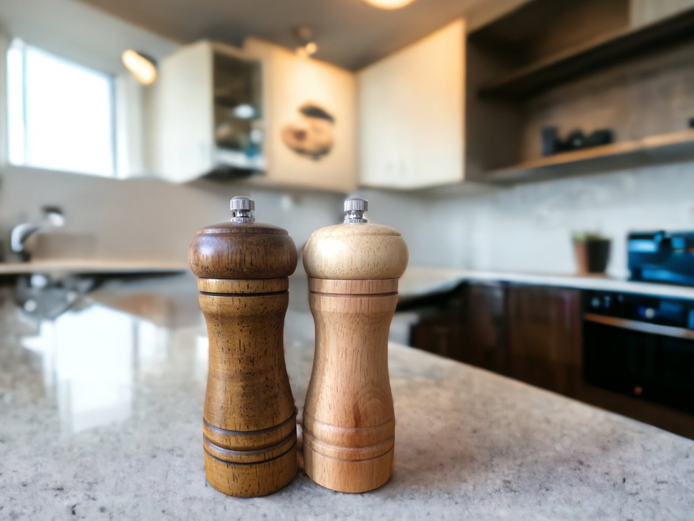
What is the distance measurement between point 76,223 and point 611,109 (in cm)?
301

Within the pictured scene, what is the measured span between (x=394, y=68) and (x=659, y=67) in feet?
4.65

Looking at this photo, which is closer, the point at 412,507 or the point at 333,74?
the point at 412,507

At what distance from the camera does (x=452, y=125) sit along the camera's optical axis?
2692 mm

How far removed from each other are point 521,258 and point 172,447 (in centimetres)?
278

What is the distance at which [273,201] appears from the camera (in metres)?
3.18

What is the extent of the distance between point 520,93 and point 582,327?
1.49m

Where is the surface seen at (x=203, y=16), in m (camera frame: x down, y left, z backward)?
(-1.41, 0.86, -2.58)

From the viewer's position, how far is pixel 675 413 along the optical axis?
1718 millimetres

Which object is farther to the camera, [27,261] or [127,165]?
[127,165]

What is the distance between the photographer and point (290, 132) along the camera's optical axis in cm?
294

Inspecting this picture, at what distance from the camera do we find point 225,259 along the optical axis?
0.29 metres

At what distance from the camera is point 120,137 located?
2601 mm

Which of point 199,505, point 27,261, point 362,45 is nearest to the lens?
point 199,505

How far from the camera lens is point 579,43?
2.75 m

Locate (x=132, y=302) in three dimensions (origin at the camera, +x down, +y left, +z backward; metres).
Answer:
(0.16, 0.80, -1.52)

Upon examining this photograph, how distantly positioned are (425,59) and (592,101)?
97 cm

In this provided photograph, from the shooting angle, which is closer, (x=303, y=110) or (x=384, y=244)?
(x=384, y=244)

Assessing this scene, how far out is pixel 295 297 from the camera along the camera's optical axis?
1.44 metres

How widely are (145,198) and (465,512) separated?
2794 mm

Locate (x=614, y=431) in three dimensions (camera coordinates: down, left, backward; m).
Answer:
(0.17, -0.27, -0.45)

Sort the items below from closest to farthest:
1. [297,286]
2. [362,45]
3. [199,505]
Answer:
[199,505], [297,286], [362,45]

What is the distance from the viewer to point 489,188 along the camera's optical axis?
2991 mm
